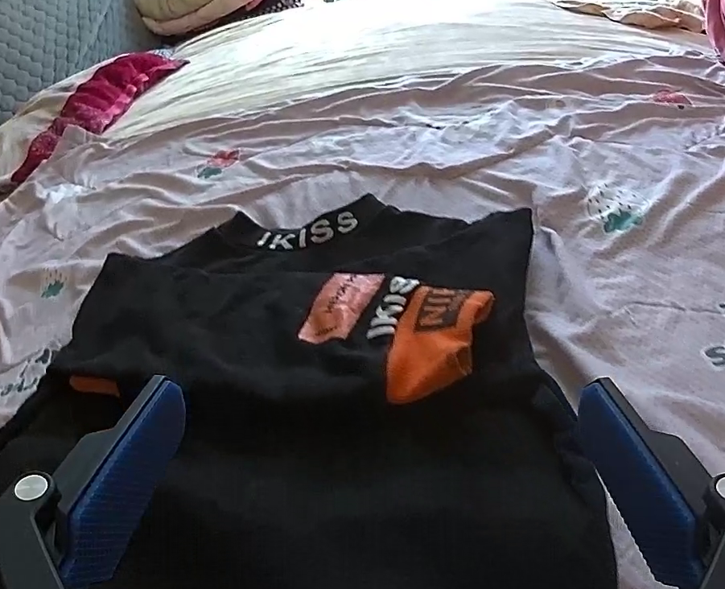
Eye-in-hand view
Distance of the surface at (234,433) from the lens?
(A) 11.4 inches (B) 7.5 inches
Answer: A
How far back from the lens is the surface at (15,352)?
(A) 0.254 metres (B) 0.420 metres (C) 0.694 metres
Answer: B
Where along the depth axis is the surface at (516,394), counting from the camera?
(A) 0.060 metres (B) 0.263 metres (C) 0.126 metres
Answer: B
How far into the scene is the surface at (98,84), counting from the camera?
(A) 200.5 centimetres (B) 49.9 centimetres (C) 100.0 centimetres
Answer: C
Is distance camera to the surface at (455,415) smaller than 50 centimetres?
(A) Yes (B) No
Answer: A
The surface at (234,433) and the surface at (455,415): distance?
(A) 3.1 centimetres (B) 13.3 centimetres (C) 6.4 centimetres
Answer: B
